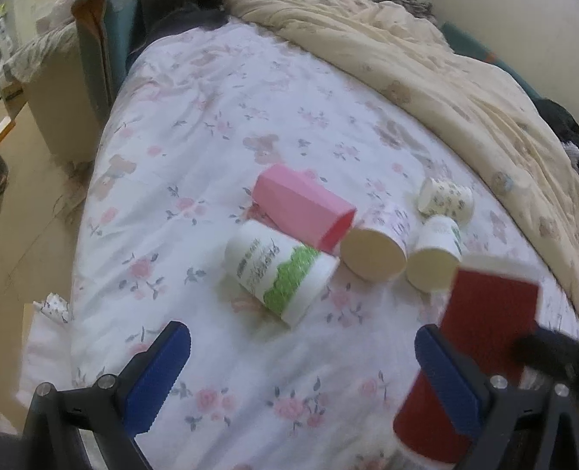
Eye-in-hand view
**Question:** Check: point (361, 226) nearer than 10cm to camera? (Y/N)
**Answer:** N

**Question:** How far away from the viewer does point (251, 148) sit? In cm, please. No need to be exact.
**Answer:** 34

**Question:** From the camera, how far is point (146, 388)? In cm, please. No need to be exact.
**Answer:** 7

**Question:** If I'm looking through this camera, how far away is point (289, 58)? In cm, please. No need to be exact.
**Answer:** 51

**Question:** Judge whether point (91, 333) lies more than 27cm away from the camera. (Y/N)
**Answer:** N

